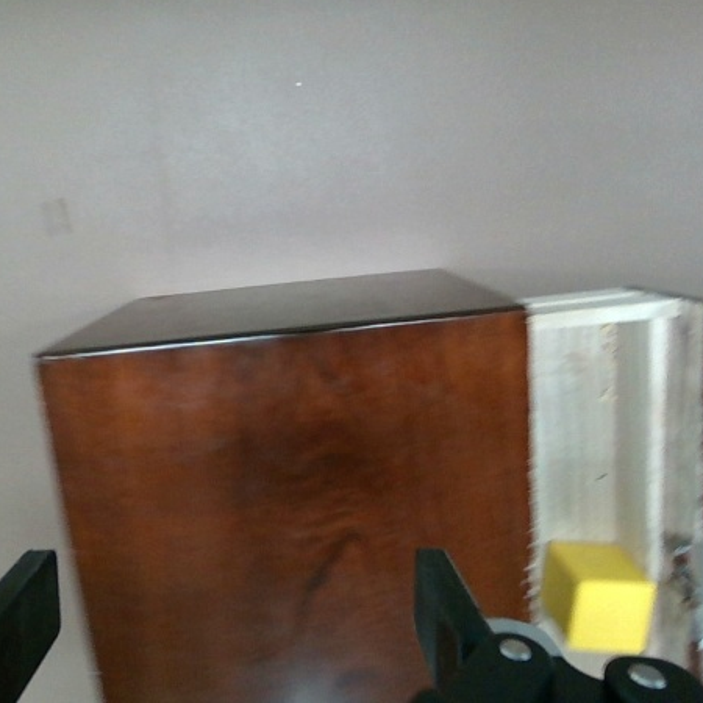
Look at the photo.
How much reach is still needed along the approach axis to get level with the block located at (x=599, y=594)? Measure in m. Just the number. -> 0.197
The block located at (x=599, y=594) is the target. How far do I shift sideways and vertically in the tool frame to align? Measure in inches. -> right: 8.3 and down: 4.6
